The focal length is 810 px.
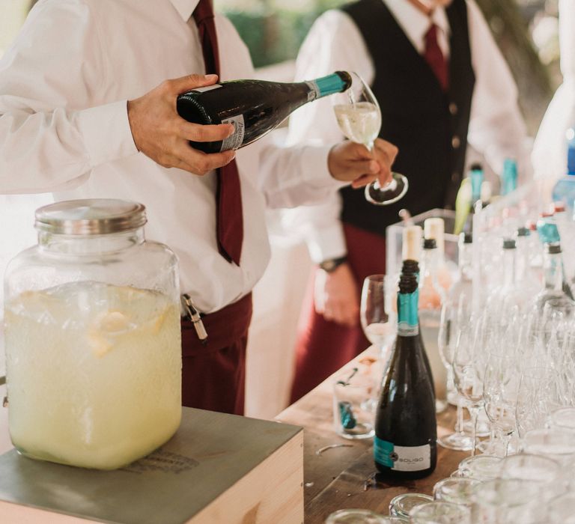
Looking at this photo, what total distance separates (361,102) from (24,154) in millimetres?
697

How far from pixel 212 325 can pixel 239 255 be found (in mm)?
162

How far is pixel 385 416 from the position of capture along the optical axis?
129cm

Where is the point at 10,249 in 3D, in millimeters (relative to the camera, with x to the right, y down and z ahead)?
(-688, -31, 2008)

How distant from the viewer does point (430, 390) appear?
1.33 meters

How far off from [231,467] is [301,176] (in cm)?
119

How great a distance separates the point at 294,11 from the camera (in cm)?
454

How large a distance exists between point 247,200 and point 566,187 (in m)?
0.83

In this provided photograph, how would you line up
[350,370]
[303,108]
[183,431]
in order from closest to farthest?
[183,431]
[350,370]
[303,108]

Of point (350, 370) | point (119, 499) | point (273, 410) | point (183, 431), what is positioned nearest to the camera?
point (119, 499)

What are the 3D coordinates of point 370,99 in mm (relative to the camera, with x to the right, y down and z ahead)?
(173, -341, 1689)

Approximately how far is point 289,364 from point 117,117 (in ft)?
7.58

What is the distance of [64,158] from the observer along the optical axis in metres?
1.37

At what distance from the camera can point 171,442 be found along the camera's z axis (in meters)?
1.02

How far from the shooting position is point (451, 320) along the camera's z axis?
1410 mm

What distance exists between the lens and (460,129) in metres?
2.95

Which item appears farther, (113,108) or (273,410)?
(273,410)

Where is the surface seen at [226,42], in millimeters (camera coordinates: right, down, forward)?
(-143, -516, 1896)

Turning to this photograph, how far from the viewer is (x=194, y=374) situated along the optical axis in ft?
5.71

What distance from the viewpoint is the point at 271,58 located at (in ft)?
14.4

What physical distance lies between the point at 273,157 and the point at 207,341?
23.3 inches

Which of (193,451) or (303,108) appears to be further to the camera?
(303,108)

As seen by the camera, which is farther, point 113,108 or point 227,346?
point 227,346
